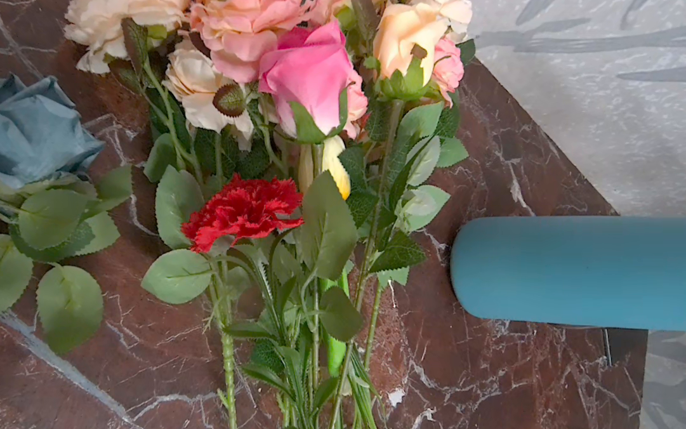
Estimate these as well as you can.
Input: Which of these is closer to the viewer: pixel column 664, row 153 or pixel column 623, row 226?
Output: Pixel column 623, row 226.
Input: Tell me the distance from the viewpoint to pixel column 403, row 23. I need it in inches.
Output: 11.7 inches.
Input: Straight-line distance, pixel column 664, row 153 to pixel column 403, row 23? I need it in inches.
Output: 21.2 inches.
Input: what depth is pixel column 92, row 115 at
I need it in inches.
Output: 9.7 inches.
